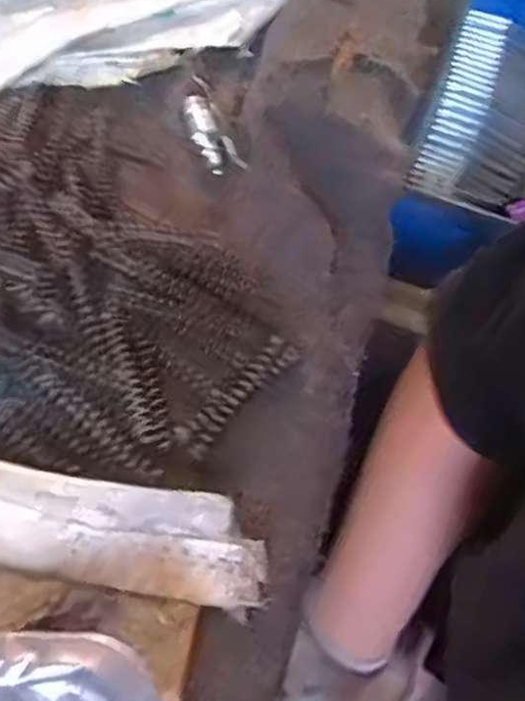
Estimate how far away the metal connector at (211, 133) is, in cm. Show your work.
Opposite edges: (186, 96), (227, 168)
Real size ≈ 5.0 cm
Size in the image = √((227 - 186)² + (168 - 96)²) = 83 px
Focal length ≈ 700 px
Distance from the camera = focal length × real size / size in the image = 700 × 5.0 / 83 = 42.2 cm
